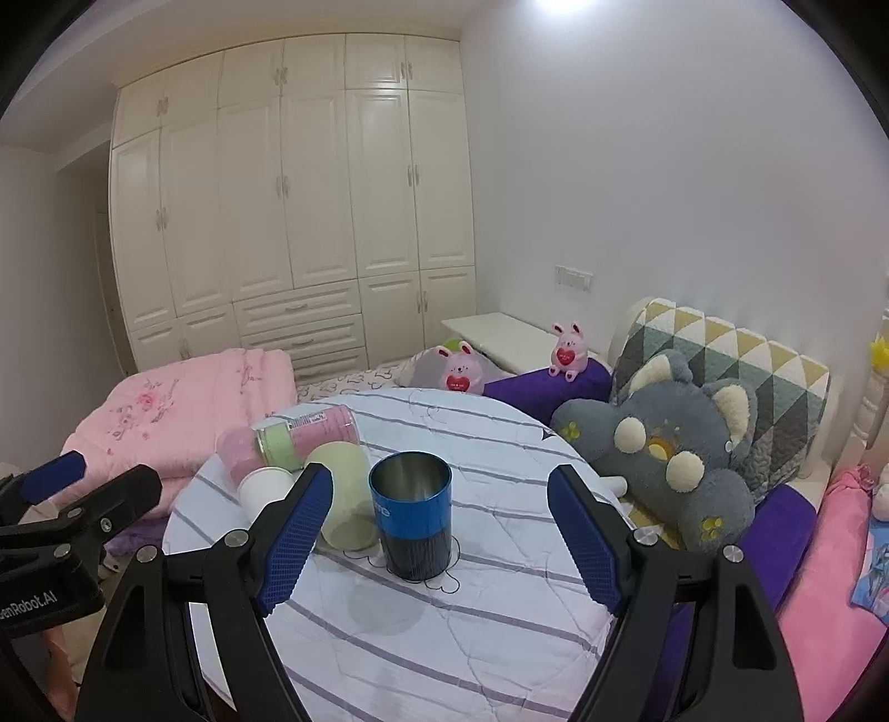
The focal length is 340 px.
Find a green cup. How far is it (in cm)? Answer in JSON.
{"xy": [345, 500], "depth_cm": 30.4}
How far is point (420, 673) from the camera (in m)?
0.189
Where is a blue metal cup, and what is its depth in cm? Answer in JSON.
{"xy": [413, 516], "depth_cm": 24.3}
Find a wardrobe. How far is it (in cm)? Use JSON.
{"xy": [289, 211], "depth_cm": 167.7}
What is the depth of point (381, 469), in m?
0.278
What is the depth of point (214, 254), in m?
1.592
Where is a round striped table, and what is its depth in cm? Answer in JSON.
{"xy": [473, 627], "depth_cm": 22.8}
